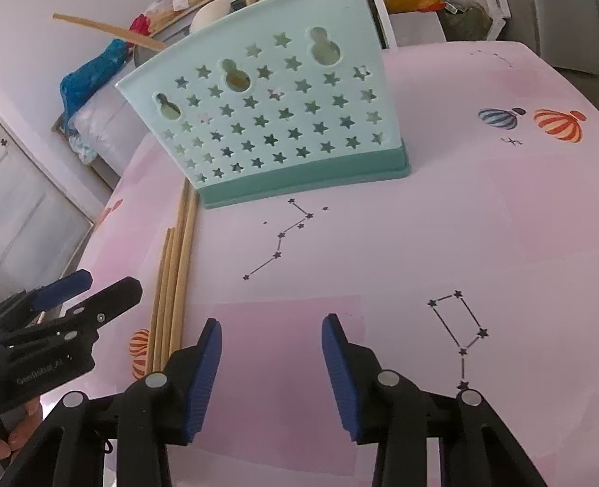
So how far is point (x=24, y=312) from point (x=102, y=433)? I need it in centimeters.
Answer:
16.3 cm
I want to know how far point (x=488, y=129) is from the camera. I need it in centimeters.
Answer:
20.4 cm
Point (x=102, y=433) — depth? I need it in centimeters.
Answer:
5.6 cm
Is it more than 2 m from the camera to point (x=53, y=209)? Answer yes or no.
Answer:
No
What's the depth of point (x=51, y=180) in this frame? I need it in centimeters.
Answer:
126.1 cm
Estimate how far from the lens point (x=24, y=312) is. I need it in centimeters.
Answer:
13.4 cm
